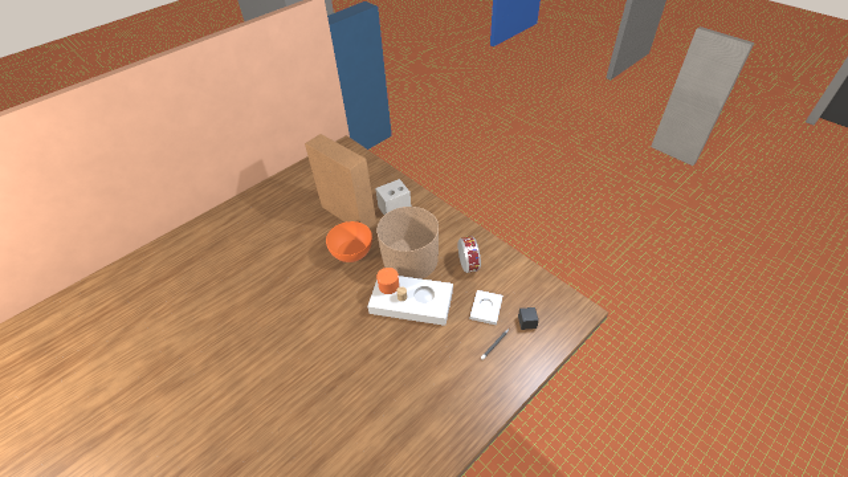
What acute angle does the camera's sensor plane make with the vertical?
~48 deg
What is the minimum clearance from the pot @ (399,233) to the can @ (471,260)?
~4.8 centimeters
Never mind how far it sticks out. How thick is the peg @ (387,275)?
~4.9 centimeters
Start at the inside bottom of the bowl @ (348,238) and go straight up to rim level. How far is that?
~4.9 centimeters
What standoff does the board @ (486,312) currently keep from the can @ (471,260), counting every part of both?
~4.8 centimeters
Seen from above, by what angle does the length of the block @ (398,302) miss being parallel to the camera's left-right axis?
~12 deg
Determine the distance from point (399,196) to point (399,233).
~10.6 centimeters
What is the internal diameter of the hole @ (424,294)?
~4.9 centimeters
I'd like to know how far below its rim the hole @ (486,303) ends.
~0.6 centimeters
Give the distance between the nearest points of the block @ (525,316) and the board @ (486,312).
~4.2 centimeters
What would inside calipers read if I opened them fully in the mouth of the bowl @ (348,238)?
~11.2 centimeters
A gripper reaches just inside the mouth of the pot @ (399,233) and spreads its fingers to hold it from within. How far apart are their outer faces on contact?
~14.2 centimeters
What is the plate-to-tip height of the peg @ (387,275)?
~3.8 centimeters
